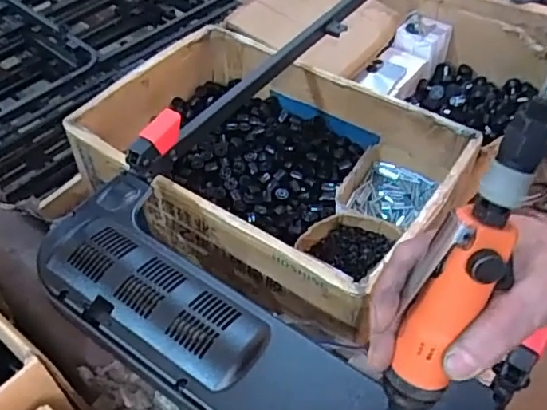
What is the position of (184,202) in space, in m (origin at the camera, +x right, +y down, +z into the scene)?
(-0.115, -0.004, 0.750)

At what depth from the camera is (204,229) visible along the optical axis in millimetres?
767

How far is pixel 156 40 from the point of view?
1.854 meters

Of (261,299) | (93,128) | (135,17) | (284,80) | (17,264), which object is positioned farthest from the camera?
(135,17)

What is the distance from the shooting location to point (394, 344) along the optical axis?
367 millimetres

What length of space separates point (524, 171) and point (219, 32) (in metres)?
0.791

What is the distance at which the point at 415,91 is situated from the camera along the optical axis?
1.083m

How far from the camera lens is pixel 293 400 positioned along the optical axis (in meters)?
0.516

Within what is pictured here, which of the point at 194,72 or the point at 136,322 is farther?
the point at 194,72

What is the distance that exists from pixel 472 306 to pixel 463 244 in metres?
0.047

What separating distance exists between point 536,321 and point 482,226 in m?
0.069

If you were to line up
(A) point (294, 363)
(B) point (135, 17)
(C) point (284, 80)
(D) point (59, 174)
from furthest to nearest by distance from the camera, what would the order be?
(B) point (135, 17) → (D) point (59, 174) → (C) point (284, 80) → (A) point (294, 363)

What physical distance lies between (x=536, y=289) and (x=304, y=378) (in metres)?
0.254

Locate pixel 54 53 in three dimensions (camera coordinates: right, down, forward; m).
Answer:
(-0.717, -0.498, 1.908)

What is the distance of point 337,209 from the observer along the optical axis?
86.9 centimetres

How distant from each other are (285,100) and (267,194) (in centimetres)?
19.6

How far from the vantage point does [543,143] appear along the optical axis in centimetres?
29.5

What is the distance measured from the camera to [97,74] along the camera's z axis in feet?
5.539

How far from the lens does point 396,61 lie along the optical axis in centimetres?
109.3

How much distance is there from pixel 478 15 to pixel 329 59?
287mm

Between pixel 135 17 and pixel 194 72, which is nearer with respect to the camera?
pixel 194 72

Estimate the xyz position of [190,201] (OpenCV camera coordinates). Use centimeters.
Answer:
(-10.6, -0.5, 74.3)

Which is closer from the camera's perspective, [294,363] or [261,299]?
[294,363]
